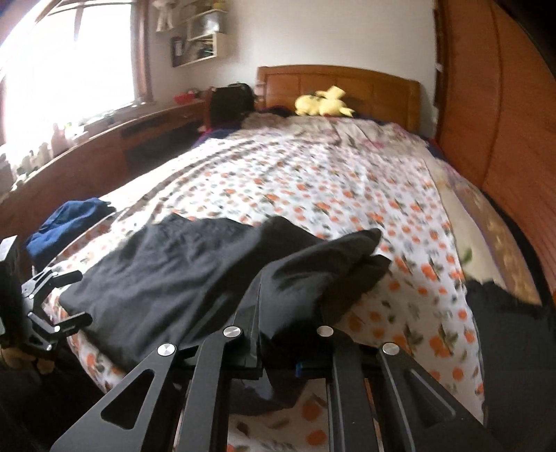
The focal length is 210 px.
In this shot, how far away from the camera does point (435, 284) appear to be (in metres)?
0.311

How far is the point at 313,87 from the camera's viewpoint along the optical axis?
5.001ft

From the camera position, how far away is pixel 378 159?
83.3cm

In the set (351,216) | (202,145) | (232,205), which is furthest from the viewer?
(202,145)

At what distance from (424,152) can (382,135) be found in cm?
33.8

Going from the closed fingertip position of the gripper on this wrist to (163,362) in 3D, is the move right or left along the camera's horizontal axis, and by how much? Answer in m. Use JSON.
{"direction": "left", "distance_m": 0.038}

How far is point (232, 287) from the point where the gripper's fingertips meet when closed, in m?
0.185

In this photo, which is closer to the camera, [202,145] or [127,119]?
[202,145]

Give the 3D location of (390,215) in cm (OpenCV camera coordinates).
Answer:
(29.0, -5.3, 49.8)

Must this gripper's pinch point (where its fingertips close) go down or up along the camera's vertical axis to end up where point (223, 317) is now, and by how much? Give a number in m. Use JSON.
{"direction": "down", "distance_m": 0.068}

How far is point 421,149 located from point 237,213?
1.211 meters

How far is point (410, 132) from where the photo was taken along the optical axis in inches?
51.36

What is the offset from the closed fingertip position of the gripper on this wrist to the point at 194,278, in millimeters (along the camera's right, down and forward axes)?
(-131, 29, 181)

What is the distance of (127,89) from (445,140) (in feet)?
8.849

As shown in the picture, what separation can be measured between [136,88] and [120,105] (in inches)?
9.92

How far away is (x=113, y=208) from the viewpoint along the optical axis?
574 millimetres

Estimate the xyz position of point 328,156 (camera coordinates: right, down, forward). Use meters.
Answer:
(0.214, -0.339, 0.846)

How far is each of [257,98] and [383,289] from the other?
2.011 metres

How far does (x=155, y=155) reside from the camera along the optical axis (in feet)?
4.480

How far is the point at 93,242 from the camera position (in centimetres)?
42.8

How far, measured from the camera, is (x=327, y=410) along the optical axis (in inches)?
6.70

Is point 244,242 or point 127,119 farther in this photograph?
point 127,119

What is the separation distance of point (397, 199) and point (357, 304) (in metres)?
0.407

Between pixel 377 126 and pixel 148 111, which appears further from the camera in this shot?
pixel 148 111

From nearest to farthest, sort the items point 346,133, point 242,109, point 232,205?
point 232,205 < point 346,133 < point 242,109

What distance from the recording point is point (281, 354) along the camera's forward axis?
0.073m

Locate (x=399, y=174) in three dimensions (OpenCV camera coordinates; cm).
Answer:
(47.9, -24.4, 71.6)
